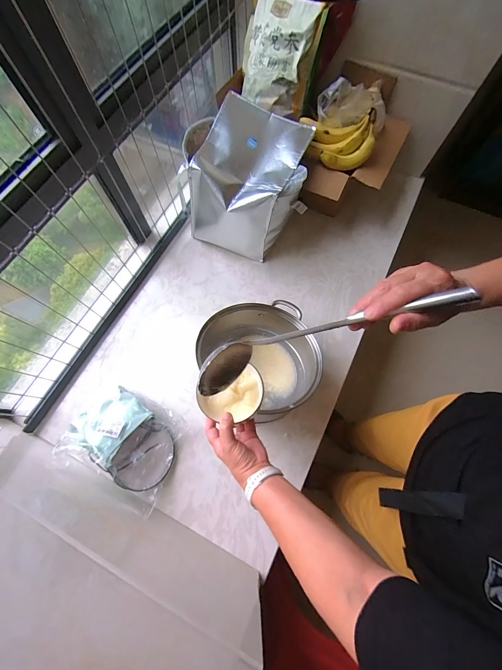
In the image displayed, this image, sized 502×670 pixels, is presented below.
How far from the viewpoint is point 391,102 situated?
85.7 centimetres

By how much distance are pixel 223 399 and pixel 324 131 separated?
2.698 feet

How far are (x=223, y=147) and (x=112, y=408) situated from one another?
76.5cm

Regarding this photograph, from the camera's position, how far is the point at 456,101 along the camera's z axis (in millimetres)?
858

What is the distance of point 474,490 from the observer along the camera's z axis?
34.1 centimetres

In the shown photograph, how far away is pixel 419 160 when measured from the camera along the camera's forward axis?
3.404ft

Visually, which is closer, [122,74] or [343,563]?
[343,563]

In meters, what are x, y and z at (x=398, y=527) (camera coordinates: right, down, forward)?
(0.272, 0.355, 0.507)

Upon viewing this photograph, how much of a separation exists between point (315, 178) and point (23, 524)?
103.0 cm

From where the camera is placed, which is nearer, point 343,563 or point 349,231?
point 343,563

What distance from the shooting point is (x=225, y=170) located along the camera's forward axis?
30.21 inches

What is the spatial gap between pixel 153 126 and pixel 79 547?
1102 millimetres

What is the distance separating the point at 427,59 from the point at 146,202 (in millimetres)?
980

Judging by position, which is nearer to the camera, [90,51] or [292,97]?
[90,51]

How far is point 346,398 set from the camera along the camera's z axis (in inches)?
52.80

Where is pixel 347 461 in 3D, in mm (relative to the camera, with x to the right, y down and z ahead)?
(420, 549, 1191)

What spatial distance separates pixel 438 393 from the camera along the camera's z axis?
1302 millimetres

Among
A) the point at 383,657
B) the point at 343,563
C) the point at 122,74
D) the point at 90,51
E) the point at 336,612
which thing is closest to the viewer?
the point at 383,657

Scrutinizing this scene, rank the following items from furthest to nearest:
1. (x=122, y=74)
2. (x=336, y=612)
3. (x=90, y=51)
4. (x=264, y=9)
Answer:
(x=264, y=9)
(x=122, y=74)
(x=90, y=51)
(x=336, y=612)

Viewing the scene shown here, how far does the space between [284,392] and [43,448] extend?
0.665 meters

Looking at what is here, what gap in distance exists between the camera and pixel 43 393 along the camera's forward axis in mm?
768

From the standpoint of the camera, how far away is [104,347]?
34.64 inches

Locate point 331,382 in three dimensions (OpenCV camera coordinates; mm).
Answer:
(241, 143, 822)
